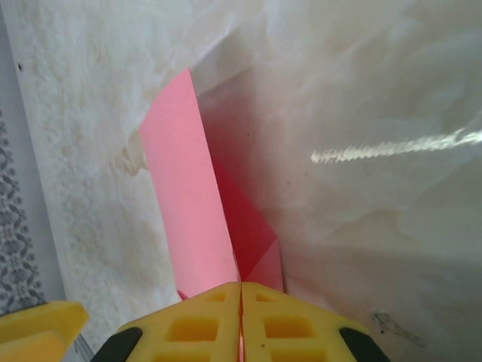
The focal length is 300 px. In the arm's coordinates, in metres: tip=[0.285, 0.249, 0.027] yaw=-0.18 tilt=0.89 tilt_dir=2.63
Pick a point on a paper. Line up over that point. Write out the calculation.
Paper: at (201, 218)
Going straight down, the gripper lands at: (273, 281)
Offset right in the image ≈ -0.038 m
Offset up in the image ≈ 0.014 m
Image right, in the arm's axes = (cos(yaw), sin(yaw)) = (cos(-0.18), sin(-0.18)) = (0.984, -0.179)
Image up, in the arm's axes = (-sin(yaw), cos(yaw)) = (0.179, 0.984)
Move = offset right × image right + offset up × image up = -0.038 × (0.984, -0.179) + 0.014 × (0.179, 0.984) = (-0.035, 0.021) m
New position = tip + move = (0.285, 0.249) + (-0.035, 0.021) = (0.250, 0.270) m
Distance to move = √((-0.035)² + 0.021²) = 0.041 m
Already lined up (within 0.02 m)? 0.041 ≥ 0.02, so no
